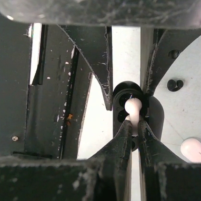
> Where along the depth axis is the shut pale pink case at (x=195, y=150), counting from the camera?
35.5 centimetres
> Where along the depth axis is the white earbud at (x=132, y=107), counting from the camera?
14.4 centimetres
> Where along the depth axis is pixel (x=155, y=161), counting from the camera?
7.3 centimetres
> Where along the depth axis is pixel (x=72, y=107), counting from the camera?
37.7 centimetres
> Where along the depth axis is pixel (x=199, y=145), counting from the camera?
35.5 centimetres
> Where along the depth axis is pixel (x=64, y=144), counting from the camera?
41.2 centimetres
